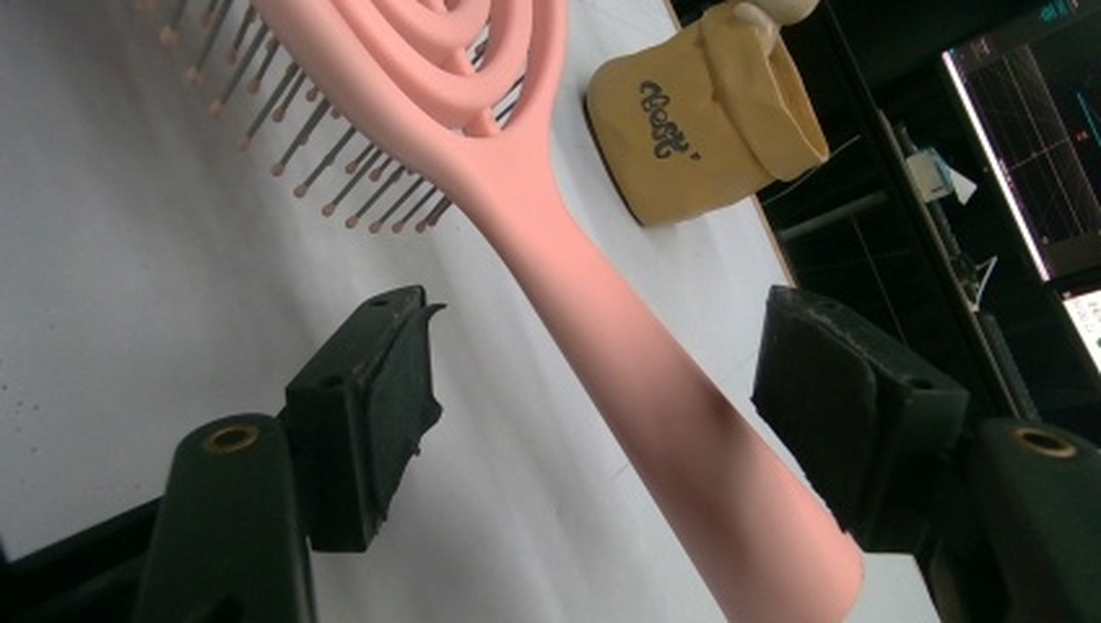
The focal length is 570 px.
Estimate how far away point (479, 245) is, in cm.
16.8
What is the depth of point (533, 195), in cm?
9.5
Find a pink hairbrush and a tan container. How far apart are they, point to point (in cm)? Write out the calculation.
Pink hairbrush: pixel (421, 92), depth ≈ 8.1 cm
Tan container: pixel (702, 112), depth ≈ 21.9 cm
Difference across the image ≈ 9.0 cm
Depth difference = 21.9 - 8.1 = 13.8 cm
Total distance = √(difference across the image² + depth difference²) = √(9.0² + 13.8²) = 16.5 cm
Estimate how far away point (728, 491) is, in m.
0.10
